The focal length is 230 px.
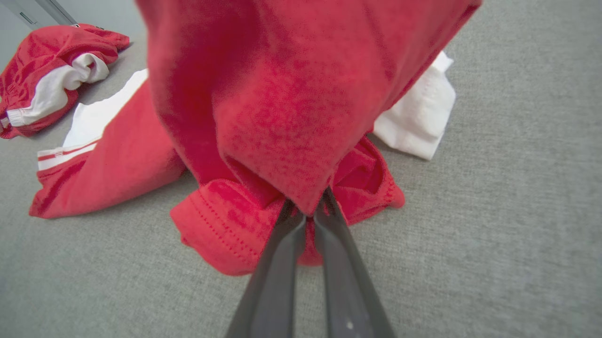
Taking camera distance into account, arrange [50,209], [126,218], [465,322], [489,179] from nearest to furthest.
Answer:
1. [465,322]
2. [489,179]
3. [126,218]
4. [50,209]

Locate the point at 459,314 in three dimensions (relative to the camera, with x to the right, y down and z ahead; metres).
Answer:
(0.063, 0.058, 0.090)

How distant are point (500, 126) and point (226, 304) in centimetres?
17.3

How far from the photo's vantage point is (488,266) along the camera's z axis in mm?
94

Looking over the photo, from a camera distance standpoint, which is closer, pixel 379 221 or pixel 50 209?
pixel 379 221

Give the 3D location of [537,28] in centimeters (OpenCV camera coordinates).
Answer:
(17.0, -10.1, 15.6)

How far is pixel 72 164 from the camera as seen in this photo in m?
0.185

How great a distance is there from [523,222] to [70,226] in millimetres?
301

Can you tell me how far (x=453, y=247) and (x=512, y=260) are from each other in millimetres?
22

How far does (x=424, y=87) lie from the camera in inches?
4.48

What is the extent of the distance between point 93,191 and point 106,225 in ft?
0.096

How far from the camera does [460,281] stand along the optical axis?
94mm

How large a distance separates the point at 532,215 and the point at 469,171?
31 millimetres

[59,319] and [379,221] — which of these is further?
[59,319]

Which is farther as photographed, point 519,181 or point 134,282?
point 134,282

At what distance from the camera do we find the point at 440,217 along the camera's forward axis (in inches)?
4.27

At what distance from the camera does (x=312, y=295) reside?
0.108 meters

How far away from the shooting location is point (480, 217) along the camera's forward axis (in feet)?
0.341

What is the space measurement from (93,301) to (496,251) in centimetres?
23.0

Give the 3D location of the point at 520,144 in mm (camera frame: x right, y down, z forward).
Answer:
(112, -12, 115)

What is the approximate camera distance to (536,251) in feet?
0.301

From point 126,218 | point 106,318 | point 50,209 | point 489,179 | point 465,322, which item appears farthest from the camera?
point 50,209

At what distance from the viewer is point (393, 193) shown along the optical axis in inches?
4.35
